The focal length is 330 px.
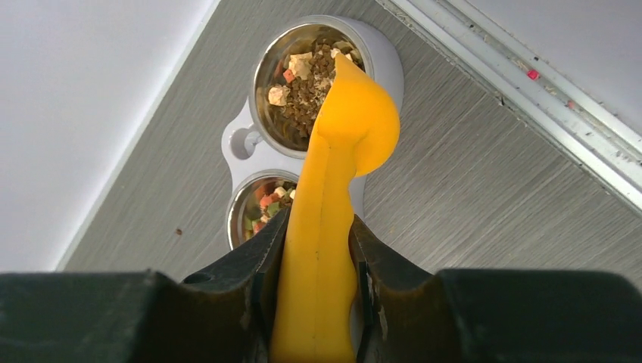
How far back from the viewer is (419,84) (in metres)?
0.320

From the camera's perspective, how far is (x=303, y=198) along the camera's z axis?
0.400 ft

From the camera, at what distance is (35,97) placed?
0.378 m

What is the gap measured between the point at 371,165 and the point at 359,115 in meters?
0.029

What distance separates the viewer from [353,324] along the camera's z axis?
9.2 centimetres

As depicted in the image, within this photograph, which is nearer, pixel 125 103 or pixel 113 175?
pixel 125 103

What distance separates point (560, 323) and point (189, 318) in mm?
43

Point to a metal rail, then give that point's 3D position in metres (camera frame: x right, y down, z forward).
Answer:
[530, 83], at (0.202, -0.096, 0.315)

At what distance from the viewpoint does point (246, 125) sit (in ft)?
1.142

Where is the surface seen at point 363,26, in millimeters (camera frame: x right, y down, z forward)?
(39, -148, 310)

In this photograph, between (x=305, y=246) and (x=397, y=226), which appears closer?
(x=305, y=246)

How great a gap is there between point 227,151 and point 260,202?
0.221 ft

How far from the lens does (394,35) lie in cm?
32.6

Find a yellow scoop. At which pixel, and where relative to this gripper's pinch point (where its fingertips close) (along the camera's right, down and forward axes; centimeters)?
[334,211], offset (0.7, -0.7, -3.2)

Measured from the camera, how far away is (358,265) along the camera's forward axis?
9.2 cm

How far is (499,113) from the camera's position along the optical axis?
0.957 feet

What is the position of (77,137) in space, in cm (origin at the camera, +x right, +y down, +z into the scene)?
(-34.1, -6.3, 45.0)

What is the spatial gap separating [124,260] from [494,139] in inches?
22.08

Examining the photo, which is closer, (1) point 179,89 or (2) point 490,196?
(2) point 490,196
